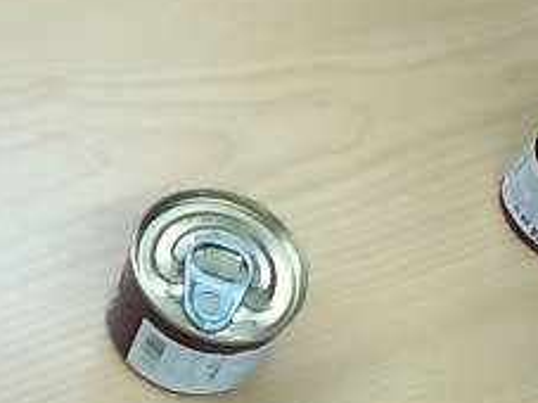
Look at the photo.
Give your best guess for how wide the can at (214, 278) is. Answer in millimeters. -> Roughly 49 mm.
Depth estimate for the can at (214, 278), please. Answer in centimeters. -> About 31.4 cm from the camera.
